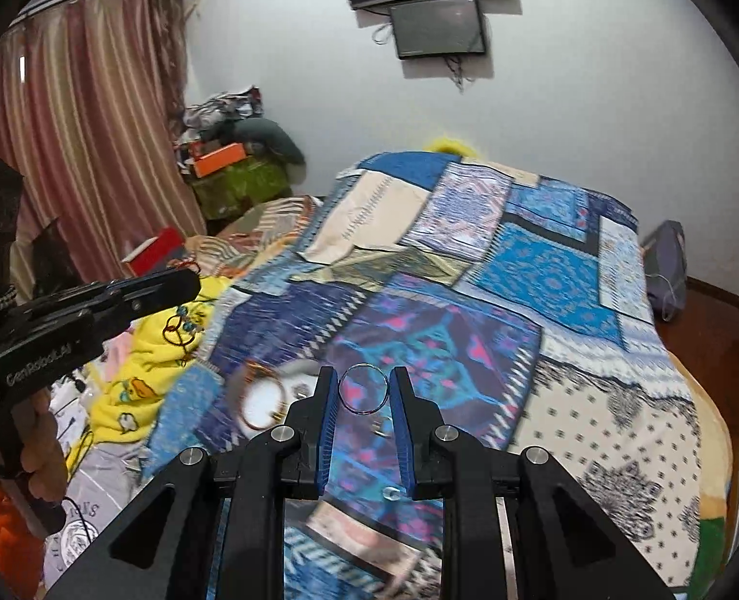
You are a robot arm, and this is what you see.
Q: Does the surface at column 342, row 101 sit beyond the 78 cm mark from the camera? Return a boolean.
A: true
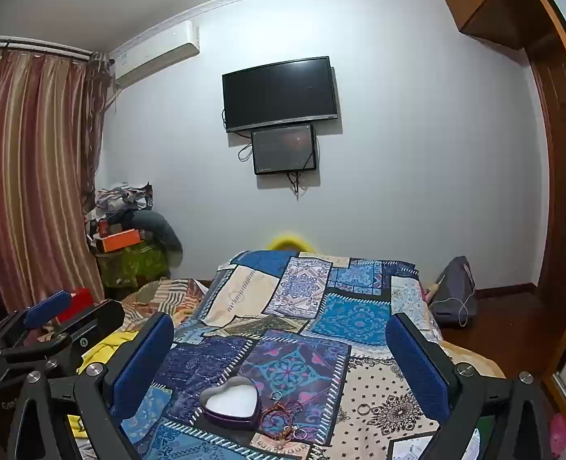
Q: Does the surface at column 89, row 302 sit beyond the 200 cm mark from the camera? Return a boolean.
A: false
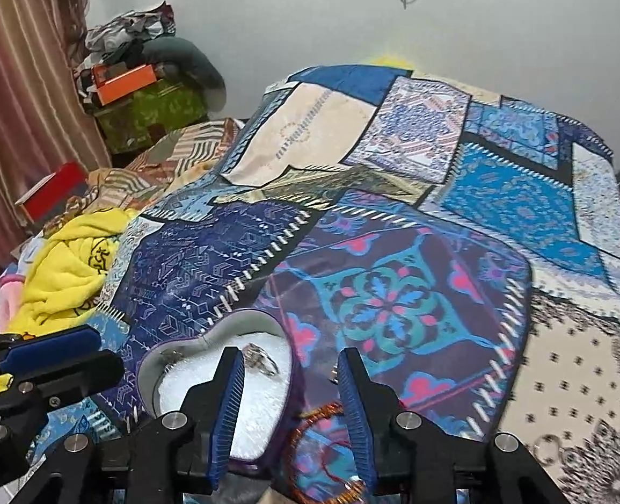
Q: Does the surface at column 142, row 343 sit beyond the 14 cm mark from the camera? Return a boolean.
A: true
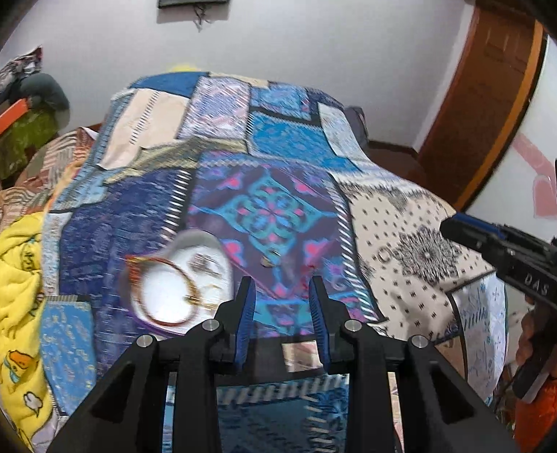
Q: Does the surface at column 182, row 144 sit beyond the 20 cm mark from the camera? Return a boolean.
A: true
